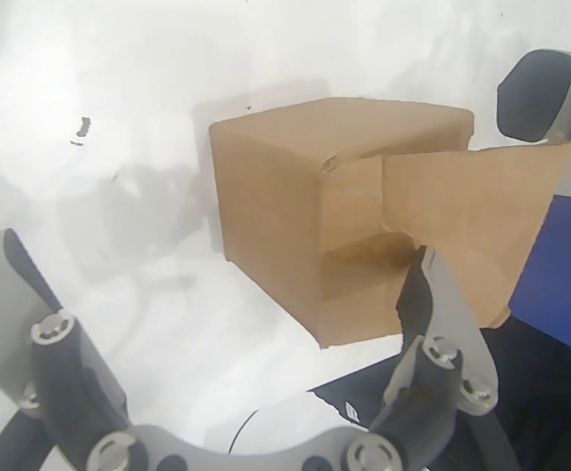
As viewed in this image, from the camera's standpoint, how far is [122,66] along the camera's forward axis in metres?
0.126

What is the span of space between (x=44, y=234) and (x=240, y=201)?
0.083 metres

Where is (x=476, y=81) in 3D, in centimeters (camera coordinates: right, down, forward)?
(15.0, -12.1, 28.3)

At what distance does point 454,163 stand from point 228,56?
105mm

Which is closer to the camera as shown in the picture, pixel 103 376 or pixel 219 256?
pixel 103 376

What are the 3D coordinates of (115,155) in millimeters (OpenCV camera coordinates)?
(-71, -34, 138)

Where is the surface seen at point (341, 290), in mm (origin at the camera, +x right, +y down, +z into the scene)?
(19, 19, 121)

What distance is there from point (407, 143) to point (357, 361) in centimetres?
29.0

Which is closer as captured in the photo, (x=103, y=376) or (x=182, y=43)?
(x=103, y=376)

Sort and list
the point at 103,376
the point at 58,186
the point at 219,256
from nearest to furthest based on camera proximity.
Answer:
1. the point at 103,376
2. the point at 58,186
3. the point at 219,256

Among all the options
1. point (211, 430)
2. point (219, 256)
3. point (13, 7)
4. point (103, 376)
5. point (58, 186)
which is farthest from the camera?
point (211, 430)

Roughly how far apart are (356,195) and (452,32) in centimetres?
20.8

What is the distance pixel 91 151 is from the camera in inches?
5.16

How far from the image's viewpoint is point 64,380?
66 millimetres

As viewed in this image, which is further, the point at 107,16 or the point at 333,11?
the point at 333,11

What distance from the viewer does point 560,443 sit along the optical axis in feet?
1.834

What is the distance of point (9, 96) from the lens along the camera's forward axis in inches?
4.22

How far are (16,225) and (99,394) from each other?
0.308 ft

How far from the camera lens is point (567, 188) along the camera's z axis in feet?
0.506

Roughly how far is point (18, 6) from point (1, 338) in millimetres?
106

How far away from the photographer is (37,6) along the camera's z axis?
10.3cm

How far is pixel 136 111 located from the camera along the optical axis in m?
0.136

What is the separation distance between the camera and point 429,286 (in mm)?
105
